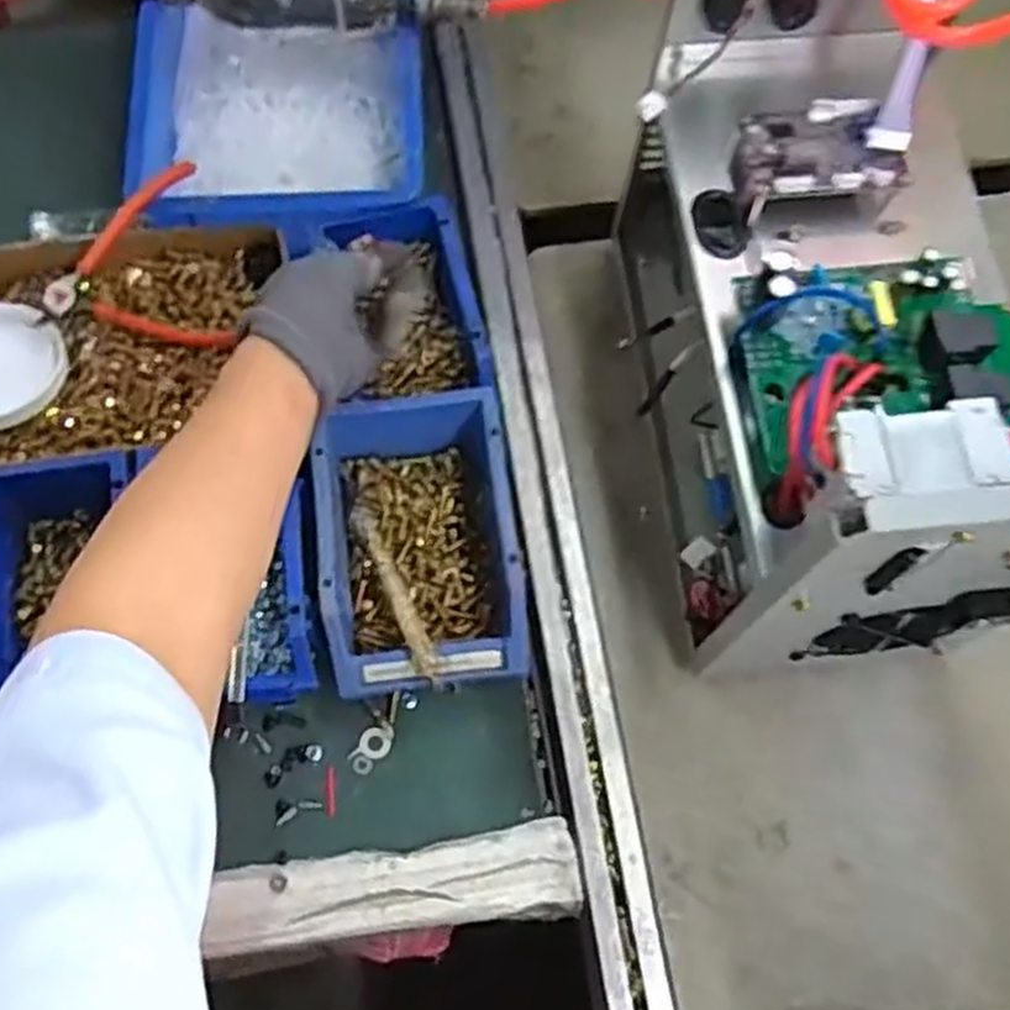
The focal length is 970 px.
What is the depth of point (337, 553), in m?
0.592
